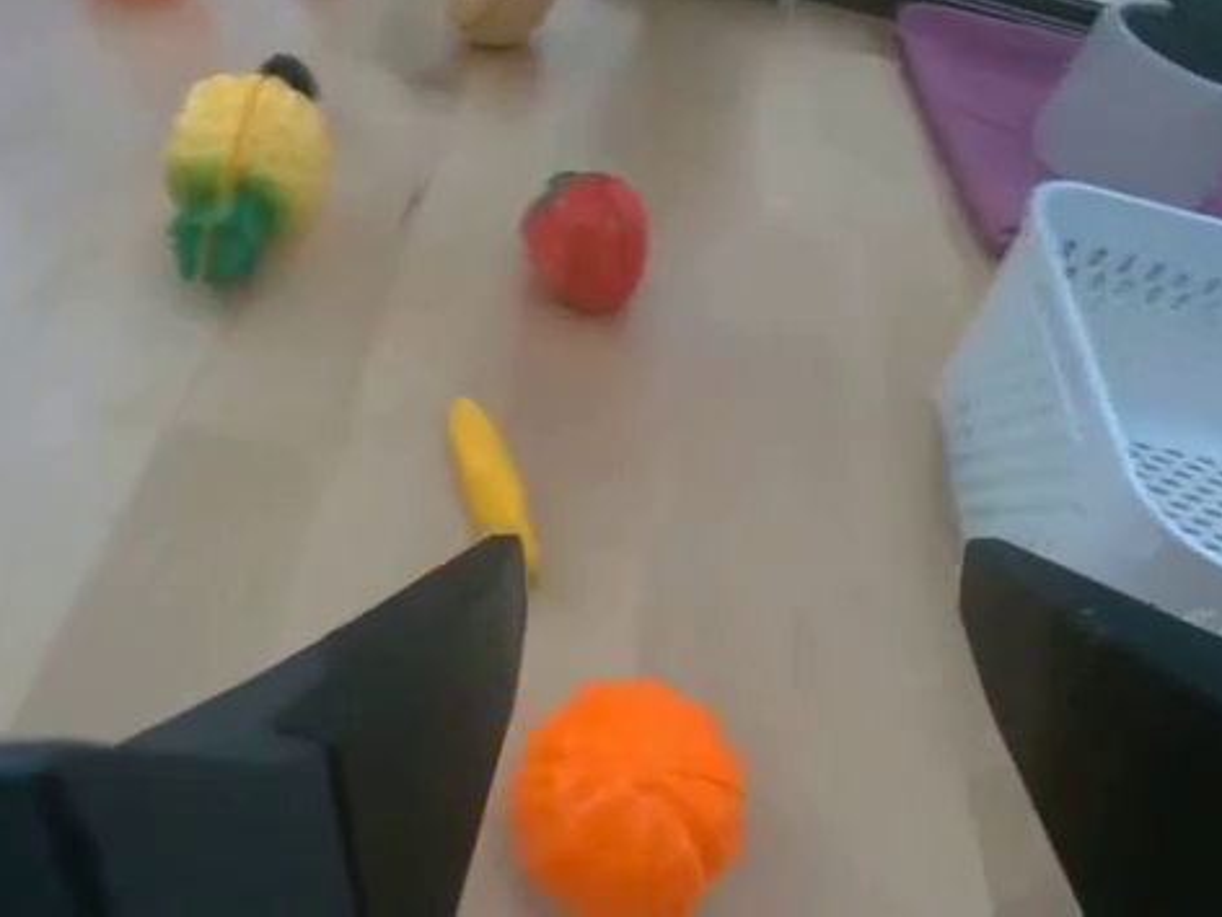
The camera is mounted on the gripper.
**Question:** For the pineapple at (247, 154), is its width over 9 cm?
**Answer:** no

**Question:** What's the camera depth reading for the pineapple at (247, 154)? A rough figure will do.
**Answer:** 27 cm

